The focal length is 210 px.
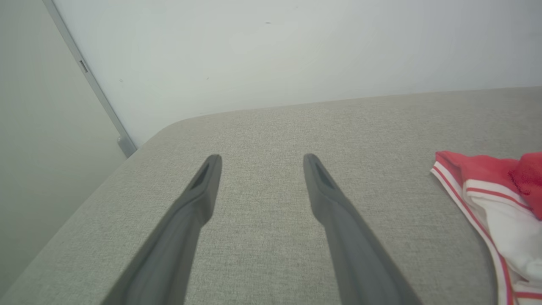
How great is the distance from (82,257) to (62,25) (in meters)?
0.740

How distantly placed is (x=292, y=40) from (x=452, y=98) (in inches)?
15.10

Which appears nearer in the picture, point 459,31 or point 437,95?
point 437,95

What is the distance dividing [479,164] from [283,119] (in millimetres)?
290

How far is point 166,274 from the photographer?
0.201 ft

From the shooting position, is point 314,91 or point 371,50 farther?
point 314,91

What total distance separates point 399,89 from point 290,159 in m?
0.479

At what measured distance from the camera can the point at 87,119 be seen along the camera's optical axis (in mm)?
673

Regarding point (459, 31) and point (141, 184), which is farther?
point (459, 31)

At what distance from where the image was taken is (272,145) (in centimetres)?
33.0

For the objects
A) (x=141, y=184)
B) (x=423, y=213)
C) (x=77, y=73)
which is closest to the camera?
(x=423, y=213)

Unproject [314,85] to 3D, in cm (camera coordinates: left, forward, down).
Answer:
(-12.6, 60.9, -17.9)

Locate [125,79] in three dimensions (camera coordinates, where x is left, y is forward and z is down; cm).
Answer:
(49.5, 68.6, -23.0)

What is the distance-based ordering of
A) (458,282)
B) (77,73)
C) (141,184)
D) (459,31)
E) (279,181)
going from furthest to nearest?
1. (77,73)
2. (459,31)
3. (141,184)
4. (279,181)
5. (458,282)

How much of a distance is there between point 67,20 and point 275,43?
25.51 inches

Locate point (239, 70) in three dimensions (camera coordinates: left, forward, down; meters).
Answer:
(0.095, 0.616, -0.227)

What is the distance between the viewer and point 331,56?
21.97 inches

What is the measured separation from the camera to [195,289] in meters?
0.177

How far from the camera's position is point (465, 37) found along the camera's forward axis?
48.9 centimetres

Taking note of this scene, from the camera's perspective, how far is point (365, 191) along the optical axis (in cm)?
22.6

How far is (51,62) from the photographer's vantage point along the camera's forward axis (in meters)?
0.560

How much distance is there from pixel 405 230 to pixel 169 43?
703 mm

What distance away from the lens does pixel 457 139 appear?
0.266 meters
